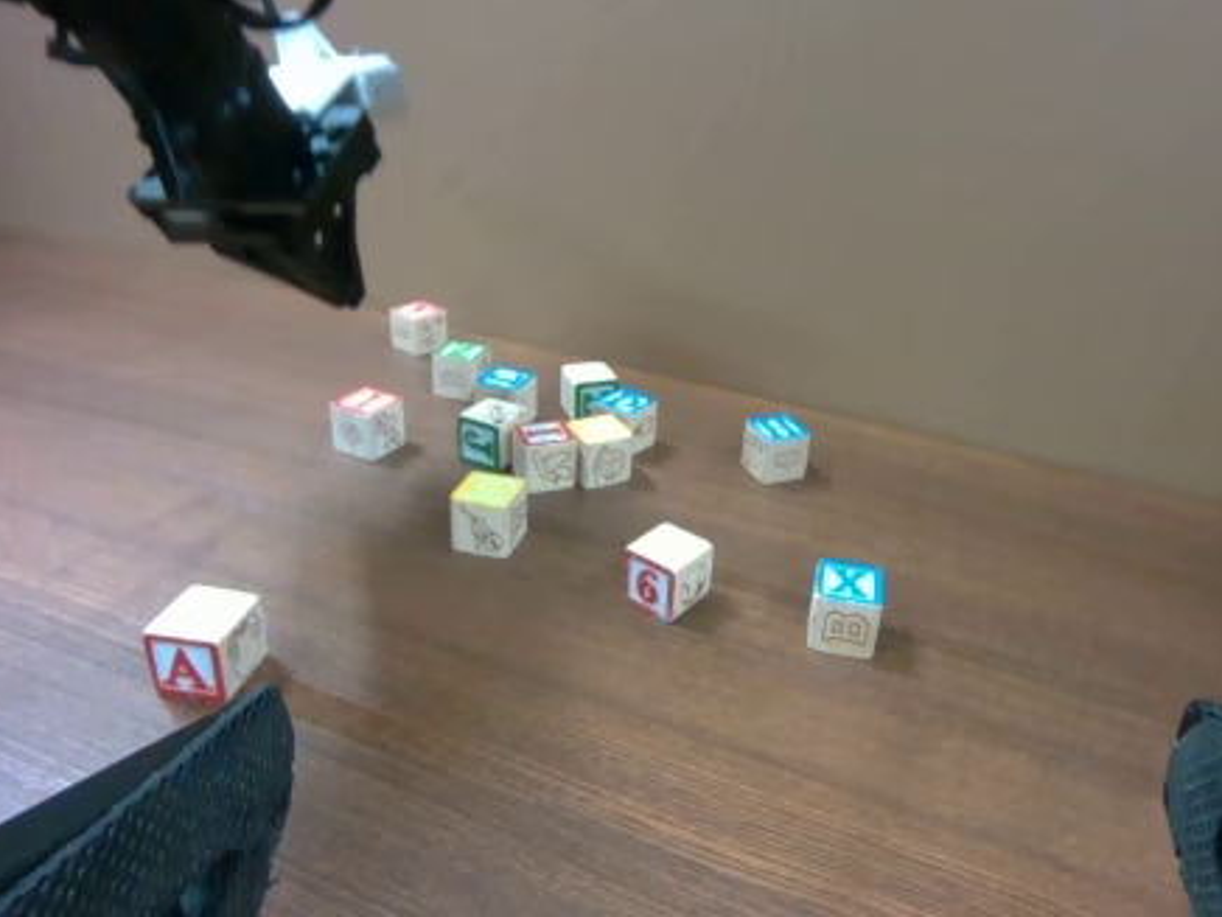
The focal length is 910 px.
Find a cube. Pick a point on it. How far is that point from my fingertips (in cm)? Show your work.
Where the fingertips would meet: pixel (729, 744), depth ≈ 9.5 cm
Cube: pixel (208, 632), depth ≈ 33.6 cm
Forward = object depth - fingertip depth = 33.6 - 9.5 = 24.1 cm
Right of the fingertips ≈ -19.4 cm
Down from the fingertips ≈ 4.8 cm
Total distance = √(forward² + right² + down²) = √(24.1² + (-19.4)² + 4.8²) = 31.3 cm
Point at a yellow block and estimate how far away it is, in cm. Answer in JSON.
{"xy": [494, 492], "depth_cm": 44.7}
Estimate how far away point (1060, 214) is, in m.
0.555
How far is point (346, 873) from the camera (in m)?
0.285
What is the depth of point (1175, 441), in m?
0.582
